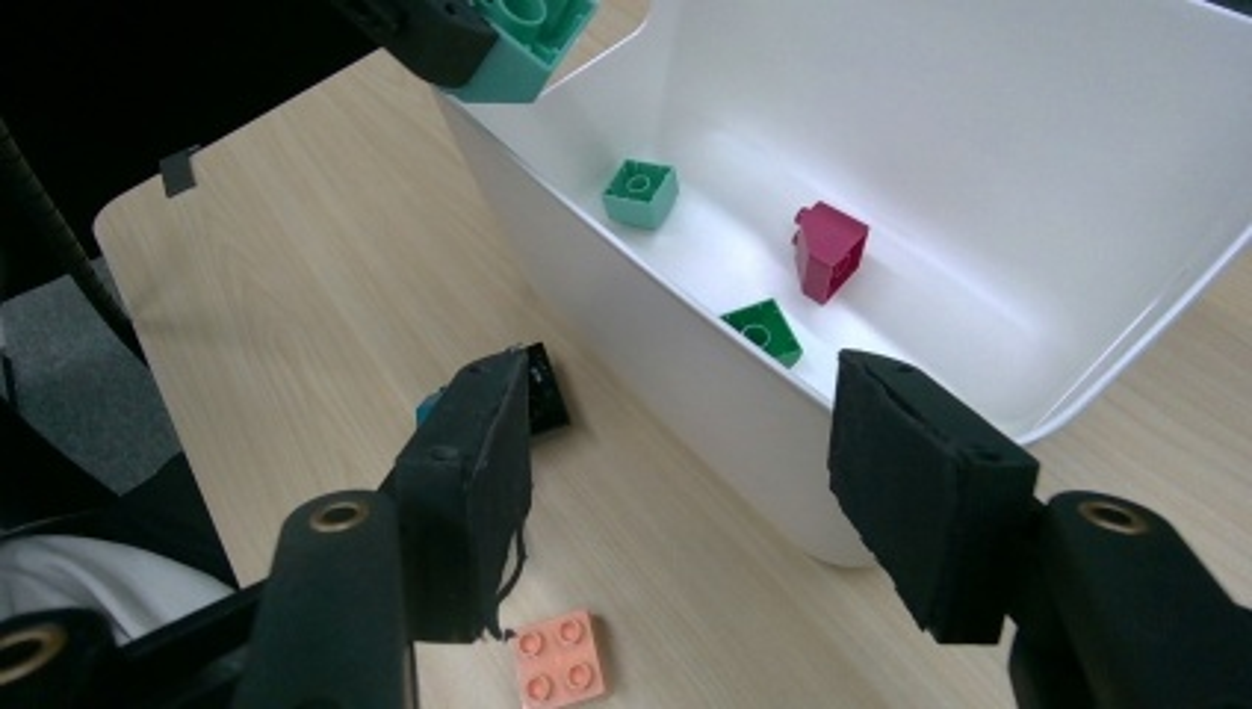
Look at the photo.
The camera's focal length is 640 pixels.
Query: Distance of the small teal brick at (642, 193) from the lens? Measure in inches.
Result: 14.1 in.
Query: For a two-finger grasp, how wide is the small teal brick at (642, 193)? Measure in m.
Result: Around 0.038 m across.
